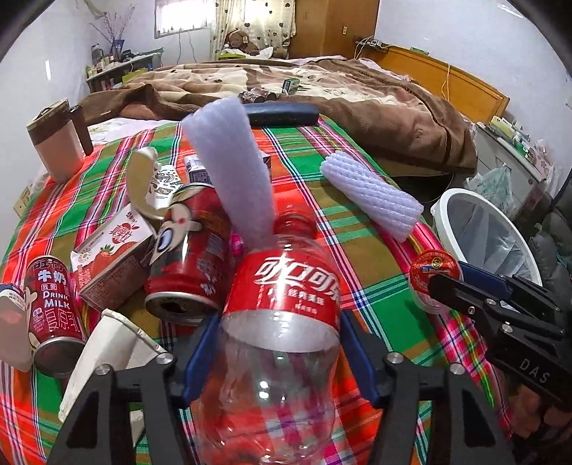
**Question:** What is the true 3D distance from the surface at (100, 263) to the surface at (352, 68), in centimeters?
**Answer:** 176.3 centimeters

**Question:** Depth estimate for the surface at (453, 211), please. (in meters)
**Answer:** 0.273 meters

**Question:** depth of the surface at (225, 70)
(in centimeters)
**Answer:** 97.4 centimeters

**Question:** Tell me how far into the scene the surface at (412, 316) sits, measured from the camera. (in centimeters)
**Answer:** 14.2 centimeters

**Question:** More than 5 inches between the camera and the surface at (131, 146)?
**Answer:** yes

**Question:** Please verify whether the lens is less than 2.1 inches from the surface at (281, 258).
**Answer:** no

